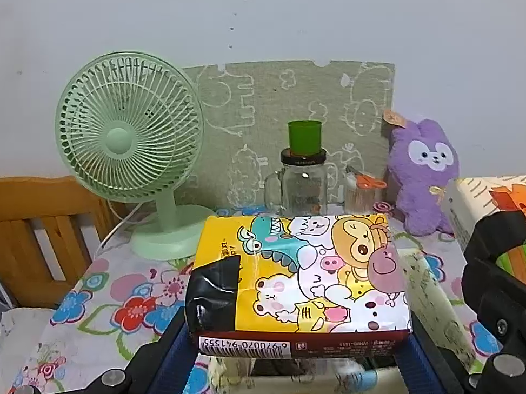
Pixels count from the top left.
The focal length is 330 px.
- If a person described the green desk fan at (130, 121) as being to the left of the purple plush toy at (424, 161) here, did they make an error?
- No.
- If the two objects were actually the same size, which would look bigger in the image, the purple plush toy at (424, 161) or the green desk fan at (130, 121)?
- The green desk fan.
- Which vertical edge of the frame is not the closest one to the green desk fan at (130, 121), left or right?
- Right.
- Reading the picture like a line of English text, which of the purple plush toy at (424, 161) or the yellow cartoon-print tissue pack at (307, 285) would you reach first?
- The yellow cartoon-print tissue pack.
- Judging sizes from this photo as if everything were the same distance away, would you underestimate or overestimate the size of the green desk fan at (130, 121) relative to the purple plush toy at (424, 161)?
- Overestimate.
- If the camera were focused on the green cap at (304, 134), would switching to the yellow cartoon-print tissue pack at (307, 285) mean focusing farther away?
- No.
